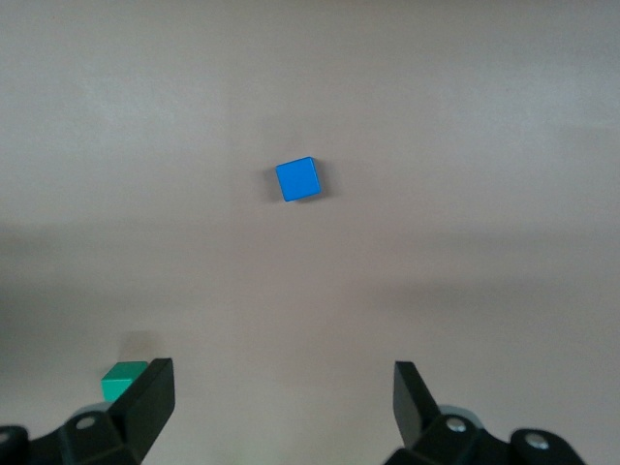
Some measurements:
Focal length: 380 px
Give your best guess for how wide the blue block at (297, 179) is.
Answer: 5.5 centimeters
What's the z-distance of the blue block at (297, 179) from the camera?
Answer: 49.4 centimeters
